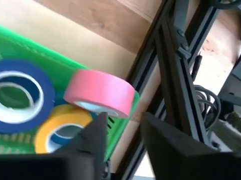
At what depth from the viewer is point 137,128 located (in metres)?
0.246

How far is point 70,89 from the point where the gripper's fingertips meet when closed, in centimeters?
4.9

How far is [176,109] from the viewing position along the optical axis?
13.7 centimetres

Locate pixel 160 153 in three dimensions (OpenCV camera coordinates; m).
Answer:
(0.019, 0.030, 0.076)

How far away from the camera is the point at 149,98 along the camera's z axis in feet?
0.774

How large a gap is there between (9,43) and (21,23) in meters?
0.025

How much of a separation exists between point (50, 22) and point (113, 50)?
76 mm

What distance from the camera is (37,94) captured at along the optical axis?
0.144 metres

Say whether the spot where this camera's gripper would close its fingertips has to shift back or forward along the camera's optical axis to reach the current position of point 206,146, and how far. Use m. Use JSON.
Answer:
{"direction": "back", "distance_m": 0.045}

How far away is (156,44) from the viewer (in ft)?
0.614

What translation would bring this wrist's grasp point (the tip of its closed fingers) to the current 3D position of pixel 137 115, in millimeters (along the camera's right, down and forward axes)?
(20, 18, 128)

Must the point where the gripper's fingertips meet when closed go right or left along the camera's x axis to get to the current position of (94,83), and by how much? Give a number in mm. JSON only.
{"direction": "left", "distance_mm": 23}

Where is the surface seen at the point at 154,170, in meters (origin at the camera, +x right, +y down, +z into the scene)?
(0.017, 0.042, 0.085)

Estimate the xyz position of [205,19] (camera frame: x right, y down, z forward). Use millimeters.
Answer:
(108, -91, 215)

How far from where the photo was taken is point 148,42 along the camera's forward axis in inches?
7.95

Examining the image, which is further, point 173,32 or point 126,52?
point 126,52

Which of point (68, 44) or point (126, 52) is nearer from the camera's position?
point (68, 44)

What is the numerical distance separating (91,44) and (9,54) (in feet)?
0.278

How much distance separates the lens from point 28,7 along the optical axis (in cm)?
15.4

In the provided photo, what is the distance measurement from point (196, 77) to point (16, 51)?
0.251 metres

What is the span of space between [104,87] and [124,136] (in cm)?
14.2

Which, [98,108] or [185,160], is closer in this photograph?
[185,160]

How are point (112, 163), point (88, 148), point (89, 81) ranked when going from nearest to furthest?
point (88, 148) < point (89, 81) < point (112, 163)

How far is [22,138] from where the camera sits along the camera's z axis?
176 mm

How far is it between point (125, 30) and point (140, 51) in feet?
0.109

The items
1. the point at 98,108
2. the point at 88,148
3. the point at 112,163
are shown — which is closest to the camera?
the point at 88,148

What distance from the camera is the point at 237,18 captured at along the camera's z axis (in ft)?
0.856
